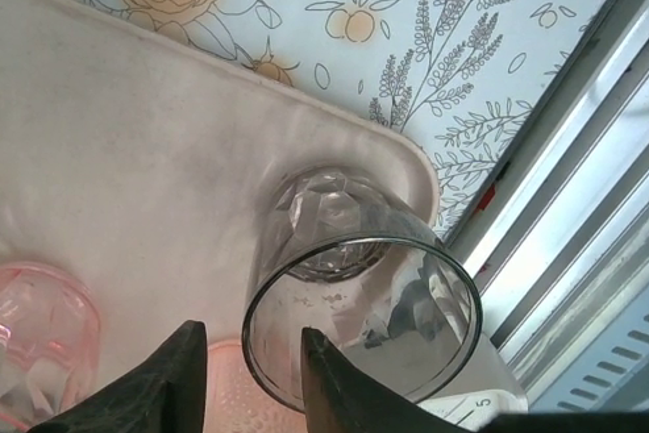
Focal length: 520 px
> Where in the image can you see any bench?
No bench visible.
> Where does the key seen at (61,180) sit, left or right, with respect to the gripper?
Can't see any key.
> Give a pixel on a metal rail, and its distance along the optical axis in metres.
(569,216), 0.23 m
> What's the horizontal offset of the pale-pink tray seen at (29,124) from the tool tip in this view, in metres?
Left: 0.09 m.
